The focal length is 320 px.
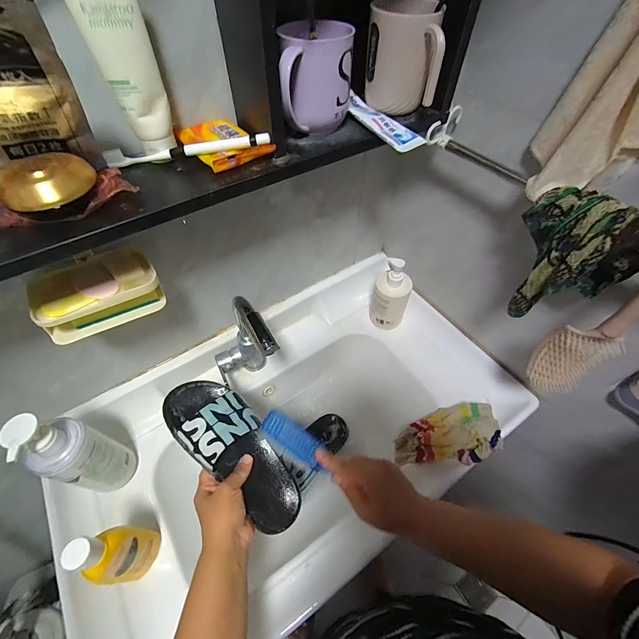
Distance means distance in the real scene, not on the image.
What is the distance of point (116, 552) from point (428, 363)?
2.023ft

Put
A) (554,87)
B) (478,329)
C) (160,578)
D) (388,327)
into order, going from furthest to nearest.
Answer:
1. (388,327)
2. (478,329)
3. (160,578)
4. (554,87)

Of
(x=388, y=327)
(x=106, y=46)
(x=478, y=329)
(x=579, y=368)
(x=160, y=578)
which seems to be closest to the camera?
(x=106, y=46)

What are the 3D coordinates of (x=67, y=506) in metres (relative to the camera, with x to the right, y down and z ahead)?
(-0.418, 0.310, 0.537)

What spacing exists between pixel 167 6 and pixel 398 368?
666 mm

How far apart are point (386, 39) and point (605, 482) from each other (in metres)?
0.811

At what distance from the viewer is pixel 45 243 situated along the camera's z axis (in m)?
0.295

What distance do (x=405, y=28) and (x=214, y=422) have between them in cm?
53.1

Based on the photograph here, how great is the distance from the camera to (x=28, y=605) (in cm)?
82.9

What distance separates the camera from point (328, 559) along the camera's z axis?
0.499 metres

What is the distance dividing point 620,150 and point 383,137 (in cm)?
25.2

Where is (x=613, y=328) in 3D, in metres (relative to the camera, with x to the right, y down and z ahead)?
(0.343, 0.011, 0.377)

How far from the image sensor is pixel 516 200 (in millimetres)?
475

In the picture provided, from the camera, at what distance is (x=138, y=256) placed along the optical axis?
428mm

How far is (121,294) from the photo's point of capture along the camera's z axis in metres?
0.389

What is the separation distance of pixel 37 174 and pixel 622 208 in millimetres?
573

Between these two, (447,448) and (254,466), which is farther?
(447,448)

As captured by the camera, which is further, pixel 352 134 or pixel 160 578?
pixel 160 578

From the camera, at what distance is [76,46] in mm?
297

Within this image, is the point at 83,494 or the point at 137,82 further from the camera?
the point at 83,494

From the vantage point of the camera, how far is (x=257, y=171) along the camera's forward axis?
1.171 feet

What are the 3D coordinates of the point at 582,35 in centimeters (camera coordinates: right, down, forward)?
(27.8, -30.1, 34.3)

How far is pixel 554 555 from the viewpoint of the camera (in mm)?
321
